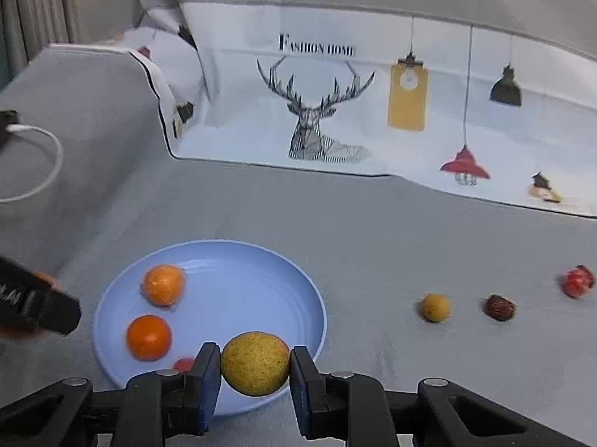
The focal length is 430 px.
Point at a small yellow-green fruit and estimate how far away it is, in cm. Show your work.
Location: (255, 357)
Opposite edges: (255, 331), (255, 396)
Span in pixels = 396 − 331 = 65 px
Actual span ≈ 2.1 cm
Depth = focal length × actual span ÷ span in pixels = 430 × 2.1 ÷ 65 = 13.9 cm
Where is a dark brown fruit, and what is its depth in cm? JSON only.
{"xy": [497, 306], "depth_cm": 37.1}
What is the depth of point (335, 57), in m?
0.634
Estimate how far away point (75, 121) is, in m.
0.425
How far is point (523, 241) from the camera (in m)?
0.464
